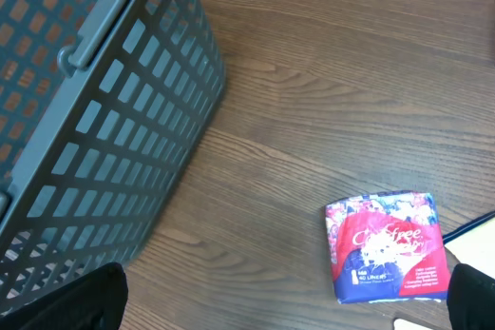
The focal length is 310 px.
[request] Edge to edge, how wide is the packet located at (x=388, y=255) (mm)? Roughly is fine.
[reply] That'd be about 128mm.
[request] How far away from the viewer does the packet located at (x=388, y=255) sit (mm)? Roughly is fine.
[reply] 349mm.
